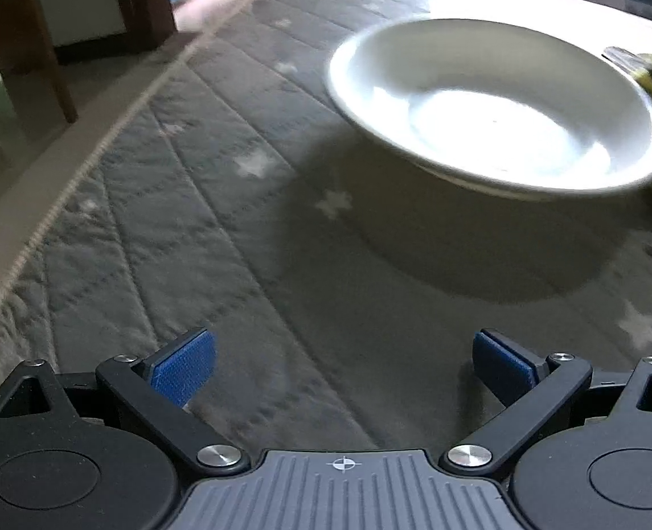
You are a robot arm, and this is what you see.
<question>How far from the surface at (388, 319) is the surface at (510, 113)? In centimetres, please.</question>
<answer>Somewhere around 18.4 centimetres.</answer>
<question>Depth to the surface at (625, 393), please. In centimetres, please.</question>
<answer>7.0 centimetres, roughly.</answer>
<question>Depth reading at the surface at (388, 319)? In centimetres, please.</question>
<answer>Around 17.6 centimetres.</answer>
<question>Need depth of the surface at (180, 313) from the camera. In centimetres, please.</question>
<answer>The surface at (180, 313) sits about 18.4 centimetres away.</answer>
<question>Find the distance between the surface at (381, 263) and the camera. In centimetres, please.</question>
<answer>It's about 19.5 centimetres away.</answer>
